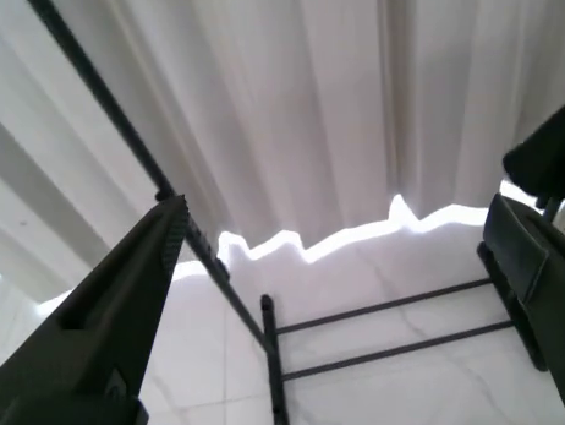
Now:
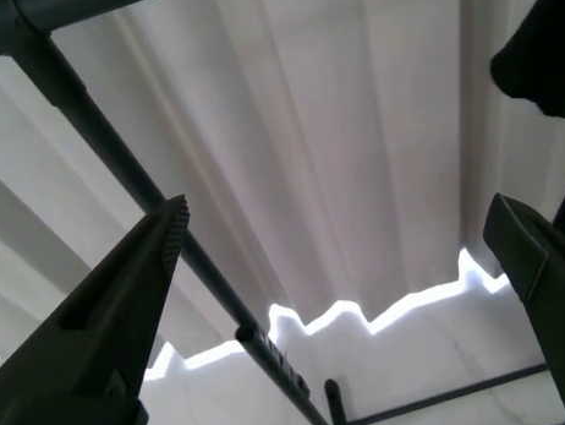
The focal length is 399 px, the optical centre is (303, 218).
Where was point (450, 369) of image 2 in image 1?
[370, 291]
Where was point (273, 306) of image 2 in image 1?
[223, 233]
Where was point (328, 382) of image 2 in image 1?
[264, 297]
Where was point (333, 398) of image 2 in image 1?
[266, 309]
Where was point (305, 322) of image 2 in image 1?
[250, 247]
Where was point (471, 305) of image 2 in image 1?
[397, 242]
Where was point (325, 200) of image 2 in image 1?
[268, 131]
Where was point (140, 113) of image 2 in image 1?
[97, 29]
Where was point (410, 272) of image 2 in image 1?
[345, 210]
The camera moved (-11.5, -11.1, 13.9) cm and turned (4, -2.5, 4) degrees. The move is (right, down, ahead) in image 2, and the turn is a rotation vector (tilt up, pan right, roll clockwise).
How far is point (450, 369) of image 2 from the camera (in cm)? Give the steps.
Same point in image 1: (370, 291)
Lens distortion: small
Corrected for the turn = (370, 291) rotated by (-4, 2.5, -4) degrees = (395, 315)
Parallax in x = 395 − 450 = -55 px
Pixels from centre = 395 − 303 = 92 px
Depth = (focal length × move right − pixels from centre × move ahead) ÷ parallax = (399 × (-11.5) − 92 × 13.9) ÷ (-55) = (-4588.5 − 1278.8) ÷ (-55) = -5867.3 ÷ (-55) = 106.7 cm
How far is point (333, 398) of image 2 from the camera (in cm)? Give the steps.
Same point in image 1: (266, 309)
Lens distortion: small
Corrected for the turn = (266, 309) rotated by (-4, 2.5, -4) degrees = (290, 340)
Parallax in y = 340 − 398 = -58 px
Pixels from centre = 340 − 218 = 122 px
Depth = (focal length × move down − pixels from centre × move ahead) ÷ parallax = (399 × (-11.1) − 122 × 13.9) ÷ (-58) = (-4428.9 − 1695.8) ÷ (-58) = -6124.7 ÷ (-58) = 105.6 cm
